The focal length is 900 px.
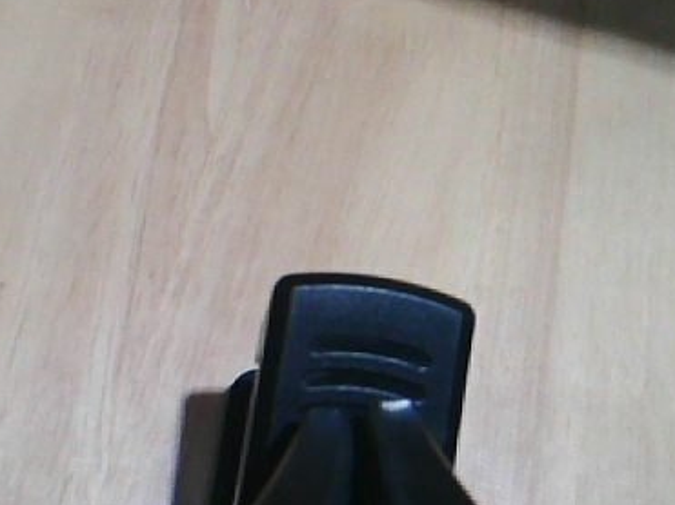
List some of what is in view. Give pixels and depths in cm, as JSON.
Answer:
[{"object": "desk", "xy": [71, 173], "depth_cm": 22.7}]

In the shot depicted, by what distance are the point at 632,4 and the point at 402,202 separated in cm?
10.2

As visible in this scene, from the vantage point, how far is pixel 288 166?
236 millimetres

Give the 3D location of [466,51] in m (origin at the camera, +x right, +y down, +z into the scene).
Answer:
(0.037, -0.058, 0.257)

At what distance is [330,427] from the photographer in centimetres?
10.7

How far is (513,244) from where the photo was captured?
0.24 m

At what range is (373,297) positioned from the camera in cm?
13.3

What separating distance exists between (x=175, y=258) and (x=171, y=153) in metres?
0.03

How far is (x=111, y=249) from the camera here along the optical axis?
0.22m

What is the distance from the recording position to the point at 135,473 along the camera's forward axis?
20.5 cm

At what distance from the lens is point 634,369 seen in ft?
0.76

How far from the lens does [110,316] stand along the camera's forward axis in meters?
0.21

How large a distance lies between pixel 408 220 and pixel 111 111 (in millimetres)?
82

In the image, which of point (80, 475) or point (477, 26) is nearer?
point (80, 475)

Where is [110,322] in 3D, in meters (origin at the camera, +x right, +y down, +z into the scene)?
(-0.054, 0.017, 0.215)

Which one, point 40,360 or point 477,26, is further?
point 477,26

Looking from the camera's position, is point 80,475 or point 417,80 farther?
point 417,80

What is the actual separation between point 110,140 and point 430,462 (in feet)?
0.52
